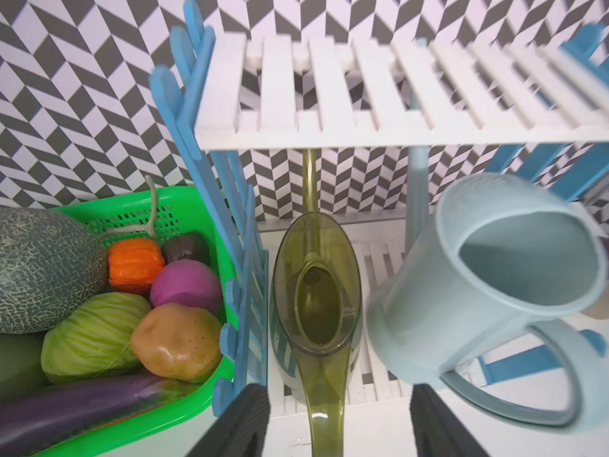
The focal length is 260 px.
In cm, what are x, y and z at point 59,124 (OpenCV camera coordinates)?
(-26.9, -10.7, 29.3)

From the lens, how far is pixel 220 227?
0.502 feet

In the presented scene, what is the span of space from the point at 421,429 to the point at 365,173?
1.145ft

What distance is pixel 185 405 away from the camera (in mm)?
211

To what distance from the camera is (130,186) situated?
1.182 feet

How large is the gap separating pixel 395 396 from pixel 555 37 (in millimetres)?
422

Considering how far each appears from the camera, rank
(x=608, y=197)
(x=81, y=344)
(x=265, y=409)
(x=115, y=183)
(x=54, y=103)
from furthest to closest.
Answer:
1. (x=608, y=197)
2. (x=115, y=183)
3. (x=54, y=103)
4. (x=81, y=344)
5. (x=265, y=409)

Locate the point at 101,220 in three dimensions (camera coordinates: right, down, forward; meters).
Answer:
(-0.271, -0.009, 0.352)

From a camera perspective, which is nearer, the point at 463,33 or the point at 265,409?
the point at 265,409

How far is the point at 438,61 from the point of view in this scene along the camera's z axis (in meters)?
0.156

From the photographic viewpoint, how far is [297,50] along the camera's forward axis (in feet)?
0.548

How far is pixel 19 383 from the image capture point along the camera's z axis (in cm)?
22.9

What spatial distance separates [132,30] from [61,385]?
29.3 centimetres

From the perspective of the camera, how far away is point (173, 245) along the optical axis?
0.344 meters

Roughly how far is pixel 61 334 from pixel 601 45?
637 mm

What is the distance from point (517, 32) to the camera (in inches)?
10.43

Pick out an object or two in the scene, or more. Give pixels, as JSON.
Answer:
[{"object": "olive-green can", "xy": [314, 300]}]

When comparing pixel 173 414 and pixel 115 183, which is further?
pixel 115 183
